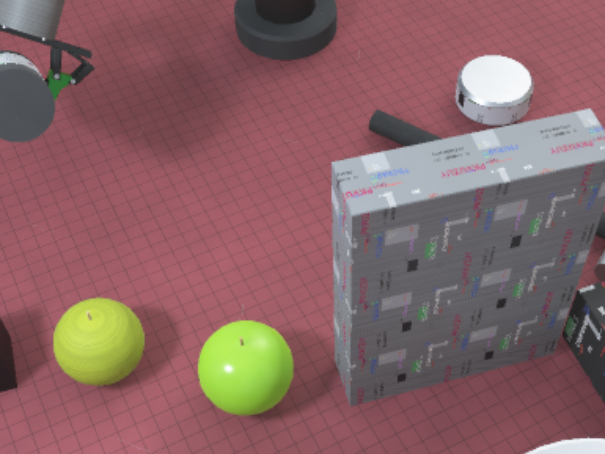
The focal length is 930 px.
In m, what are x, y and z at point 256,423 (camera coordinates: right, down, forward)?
(-0.040, 0.172, 0.811)

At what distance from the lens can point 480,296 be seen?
730 mm

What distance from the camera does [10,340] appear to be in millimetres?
870

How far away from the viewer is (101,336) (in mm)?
794

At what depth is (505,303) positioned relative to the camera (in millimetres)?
750

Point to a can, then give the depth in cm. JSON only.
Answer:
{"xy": [494, 90], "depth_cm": 101.7}

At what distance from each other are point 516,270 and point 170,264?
36.2cm

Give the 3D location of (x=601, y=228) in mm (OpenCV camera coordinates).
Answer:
(297, 2, 909)

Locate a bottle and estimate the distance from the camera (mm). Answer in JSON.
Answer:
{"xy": [13, 96], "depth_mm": 781}

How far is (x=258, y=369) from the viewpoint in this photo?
765 millimetres

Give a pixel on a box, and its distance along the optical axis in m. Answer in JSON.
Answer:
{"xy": [462, 250], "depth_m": 0.676}

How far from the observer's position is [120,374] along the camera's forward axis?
810 mm

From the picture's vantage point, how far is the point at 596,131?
0.654 m

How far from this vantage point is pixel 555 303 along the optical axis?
0.771 metres
